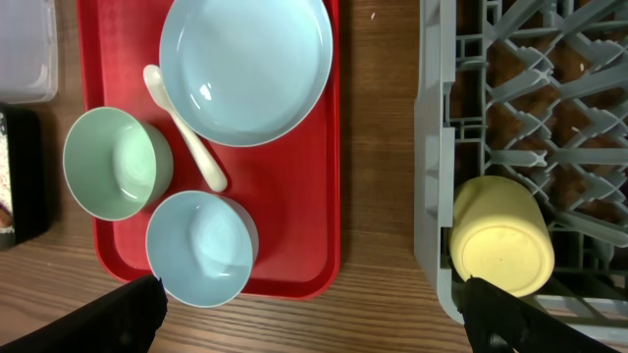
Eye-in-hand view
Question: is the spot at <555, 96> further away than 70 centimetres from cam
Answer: No.

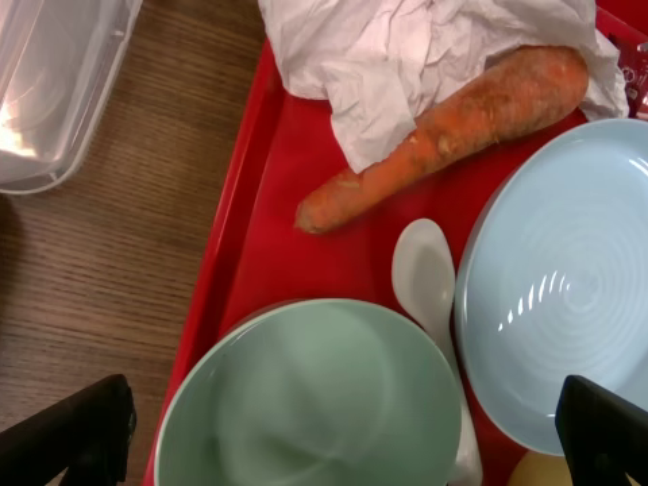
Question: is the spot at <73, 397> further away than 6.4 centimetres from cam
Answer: Yes.

